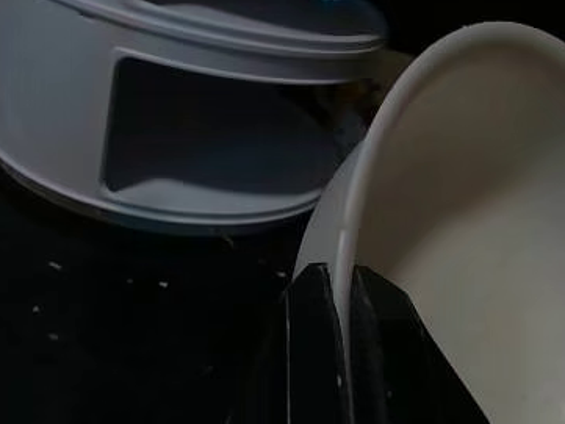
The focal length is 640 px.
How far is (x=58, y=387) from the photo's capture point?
0.822 ft

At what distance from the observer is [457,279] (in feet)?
0.542

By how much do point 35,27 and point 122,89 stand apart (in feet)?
0.165

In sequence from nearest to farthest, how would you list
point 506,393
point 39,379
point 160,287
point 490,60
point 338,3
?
1. point 490,60
2. point 506,393
3. point 39,379
4. point 160,287
5. point 338,3

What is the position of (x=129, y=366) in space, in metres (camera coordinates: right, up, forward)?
(-0.065, -0.065, 0.271)

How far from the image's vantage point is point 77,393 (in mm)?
251

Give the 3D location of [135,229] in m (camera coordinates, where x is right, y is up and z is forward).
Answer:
(-0.081, -0.009, 0.353)

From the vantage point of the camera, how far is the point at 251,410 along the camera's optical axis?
0.073 m

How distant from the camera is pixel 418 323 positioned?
8.3 centimetres

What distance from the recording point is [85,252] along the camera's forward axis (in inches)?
12.74

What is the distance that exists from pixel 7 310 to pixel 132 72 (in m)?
0.133

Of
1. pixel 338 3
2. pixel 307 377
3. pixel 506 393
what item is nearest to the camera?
pixel 307 377

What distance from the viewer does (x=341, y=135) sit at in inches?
17.38

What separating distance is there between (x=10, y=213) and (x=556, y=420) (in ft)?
0.889

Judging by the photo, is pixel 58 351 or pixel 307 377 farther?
pixel 58 351

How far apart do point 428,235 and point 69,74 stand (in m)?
0.213

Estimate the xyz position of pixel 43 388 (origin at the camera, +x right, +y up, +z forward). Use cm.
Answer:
(-9.2, -6.8, 24.7)

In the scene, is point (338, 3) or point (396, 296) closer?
point (396, 296)

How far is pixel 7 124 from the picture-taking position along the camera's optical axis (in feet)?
1.088

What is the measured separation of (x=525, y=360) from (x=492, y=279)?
24 mm

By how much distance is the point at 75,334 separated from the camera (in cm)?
27.6

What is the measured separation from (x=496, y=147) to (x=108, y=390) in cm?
18.2

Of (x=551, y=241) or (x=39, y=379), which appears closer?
(x=551, y=241)
